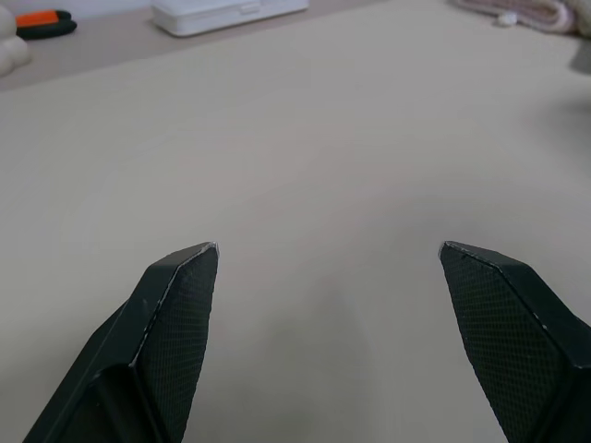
(1) Checking: how far is the spot at (168, 412) from my camera right now?
[A] 6.5 cm
[B] 32.6 cm
[C] 19.0 cm
[D] 11.1 cm
Solution: A
(2) Please give distance of the spot at (478, 27) from the spot at (322, 305).
[A] 27.8 cm
[B] 43.4 cm
[C] 67.7 cm
[D] 105.7 cm
Solution: B
(3) Quick one: the spot at (448, 253) nearer the lens than the spot at (322, 305)?
[A] Yes
[B] No
Solution: A
